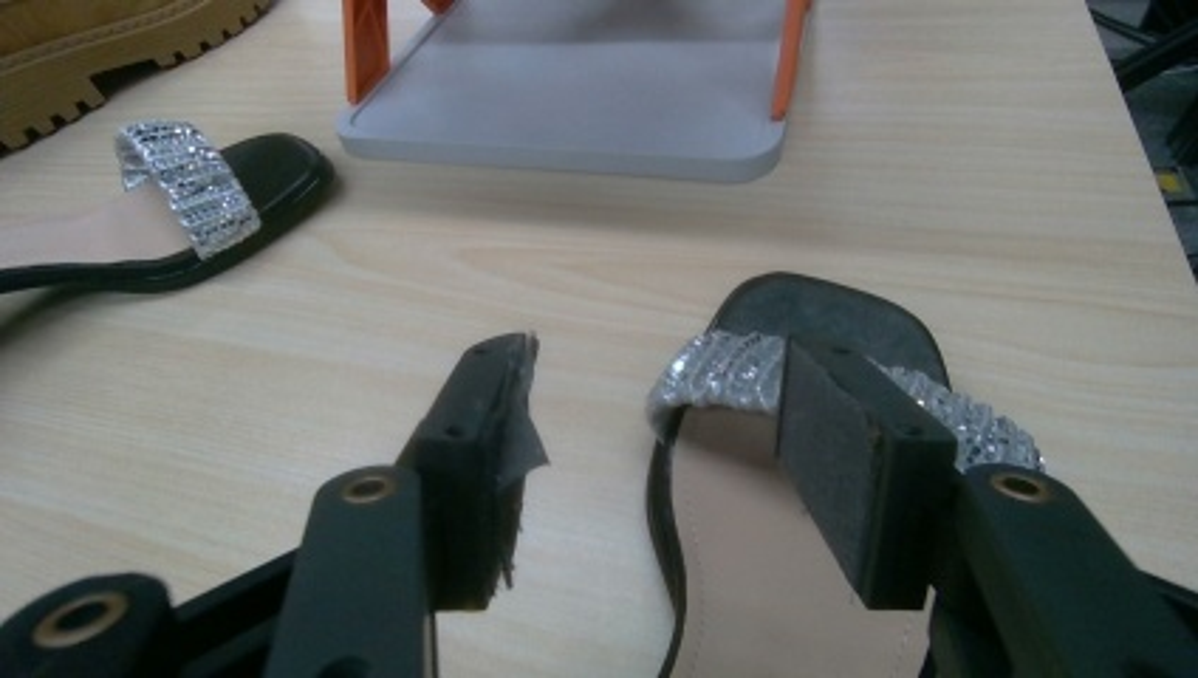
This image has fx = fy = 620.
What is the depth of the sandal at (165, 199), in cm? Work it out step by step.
True size ≈ 8.3 cm
Opposite edges: (164, 122), (167, 289)
Size in pixels = √((167 - 164)² + (289 - 122)²) = 167 px
Depth = focal length × true size / size in pixels = 620 × 8.3 / 167 = 30.8 cm
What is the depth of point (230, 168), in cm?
31.0
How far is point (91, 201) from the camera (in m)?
0.37
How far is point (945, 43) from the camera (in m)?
0.29
